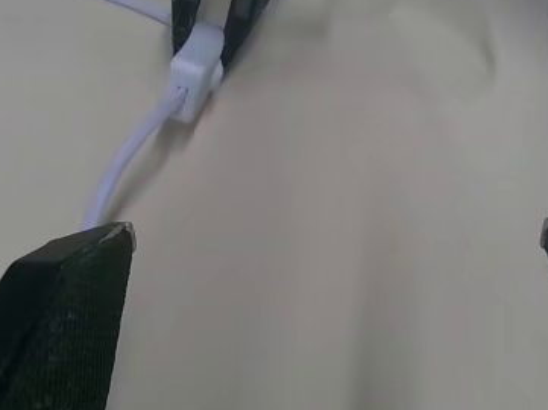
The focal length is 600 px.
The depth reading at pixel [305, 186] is 9.1 inches.
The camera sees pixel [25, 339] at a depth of 2.6 inches.
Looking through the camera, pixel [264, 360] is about 7.4 inches away.
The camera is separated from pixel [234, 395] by 7.1 inches.
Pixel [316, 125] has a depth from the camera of 10.0 inches.
